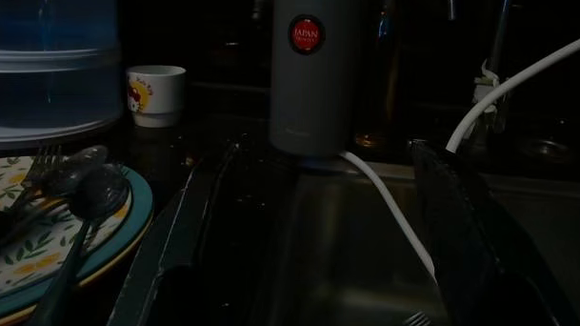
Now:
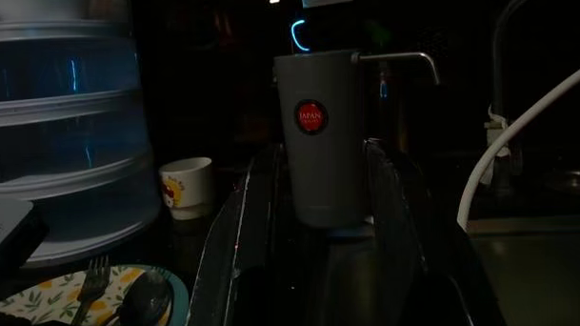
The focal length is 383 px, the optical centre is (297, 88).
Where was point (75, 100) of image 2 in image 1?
out of view
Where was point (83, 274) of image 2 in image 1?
[30, 159]
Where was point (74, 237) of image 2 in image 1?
[20, 124]
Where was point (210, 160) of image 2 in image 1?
[184, 70]
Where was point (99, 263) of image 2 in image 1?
[50, 151]
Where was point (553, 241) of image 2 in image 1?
[519, 199]
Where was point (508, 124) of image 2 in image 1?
[500, 82]
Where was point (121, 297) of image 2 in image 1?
[72, 185]
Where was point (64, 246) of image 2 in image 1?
[7, 131]
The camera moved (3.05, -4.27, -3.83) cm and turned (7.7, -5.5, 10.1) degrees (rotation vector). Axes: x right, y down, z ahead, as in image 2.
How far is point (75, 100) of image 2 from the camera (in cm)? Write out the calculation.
Match in image 1: out of view, so can't triangulate
Depth ~ 49.9 cm
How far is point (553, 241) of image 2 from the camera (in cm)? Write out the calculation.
Match in image 1: (519, 199)
Lens distortion: small
Corrected for the turn = (519, 199) rotated by (-7.7, 5.5, -10.1) degrees = (606, 217)
Parallax in x = 606 - 553 = 53 px
Pixels from centre = 606 - 297 = 309 px
Depth = (focal length * move right - pixels from centre * move ahead) / parallax = (383 * 3.05 - 309 * (-3.83)) / 53 = (1168.15 - (-1183.47)) / 53 = 2351.62 / 53 = 44.4 cm
